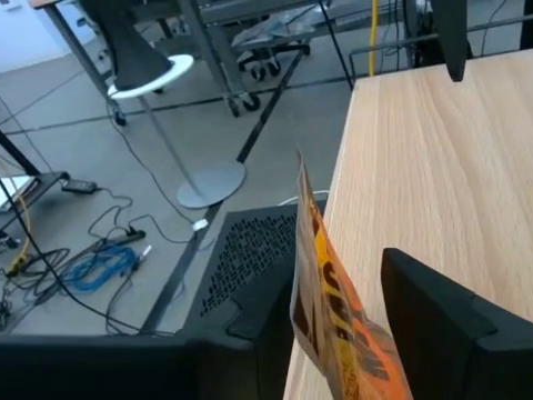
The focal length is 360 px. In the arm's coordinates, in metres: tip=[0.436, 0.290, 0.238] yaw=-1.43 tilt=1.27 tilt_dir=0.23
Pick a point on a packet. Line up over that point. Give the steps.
Packet: pixel (325, 290)
Going straight down, the gripper lands at: (346, 270)
Error right in the picture: about -0.007 m
Error up in the picture: about -0.007 m
Picture right, in the arm's axes = (cos(yaw), sin(yaw)) = (cos(-1.43), sin(-1.43)) = (0.140, -0.990)
Picture up, in the arm's axes = (-sin(yaw), cos(yaw)) = (0.990, 0.140)
Move = error right * picture right + error up * picture up = -0.007 * (0.140, -0.990) + (-0.007) * (0.990, 0.140) = (-0.008, 0.006) m
New position = tip + move = (0.436, 0.290) + (-0.008, 0.006) = (0.428, 0.296) m
Length of the move = sqrt((-0.008)^2 + 0.006^2) = 0.010 m
Lined up already (within 0.02 m)? 0.010 < 0.02, so yes
